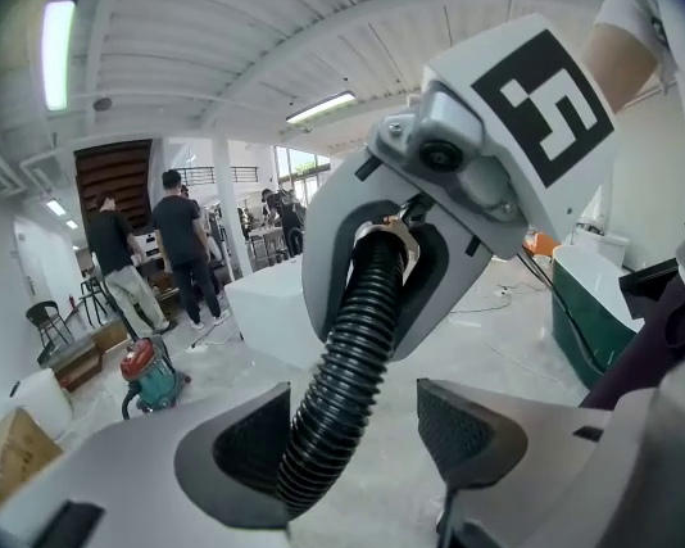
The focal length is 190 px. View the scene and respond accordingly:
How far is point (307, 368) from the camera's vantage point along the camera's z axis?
1233 mm

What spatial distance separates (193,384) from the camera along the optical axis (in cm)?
113.7

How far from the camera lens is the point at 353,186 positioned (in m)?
0.110

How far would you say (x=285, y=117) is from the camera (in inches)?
122.11

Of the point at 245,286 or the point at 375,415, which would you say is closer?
the point at 375,415

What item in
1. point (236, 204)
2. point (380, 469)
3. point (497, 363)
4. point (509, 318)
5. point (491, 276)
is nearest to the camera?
point (380, 469)

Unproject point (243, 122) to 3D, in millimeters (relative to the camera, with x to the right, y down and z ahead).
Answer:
(-1840, -2783, 2923)

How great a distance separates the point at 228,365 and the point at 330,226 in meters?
1.684

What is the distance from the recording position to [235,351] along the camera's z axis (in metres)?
1.499

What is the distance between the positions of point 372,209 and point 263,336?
1460 mm

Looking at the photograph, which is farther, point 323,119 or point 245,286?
point 323,119

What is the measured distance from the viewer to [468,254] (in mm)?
111

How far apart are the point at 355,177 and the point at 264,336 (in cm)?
145.5

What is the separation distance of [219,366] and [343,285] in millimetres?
1708

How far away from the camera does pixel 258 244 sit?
3.835 meters

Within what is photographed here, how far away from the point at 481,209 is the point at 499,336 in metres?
1.721

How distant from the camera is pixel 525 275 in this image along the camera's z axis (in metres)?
2.184

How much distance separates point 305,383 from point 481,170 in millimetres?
1336

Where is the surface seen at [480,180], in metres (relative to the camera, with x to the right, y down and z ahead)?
(0.075, -0.054, 0.089)

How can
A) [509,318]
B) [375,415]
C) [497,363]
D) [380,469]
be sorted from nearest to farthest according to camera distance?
[380,469] → [375,415] → [497,363] → [509,318]

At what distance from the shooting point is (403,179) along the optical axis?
10.5 centimetres

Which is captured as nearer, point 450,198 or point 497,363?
point 450,198

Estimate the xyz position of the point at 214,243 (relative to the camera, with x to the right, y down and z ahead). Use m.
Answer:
(-1.882, -0.474, 2.625)
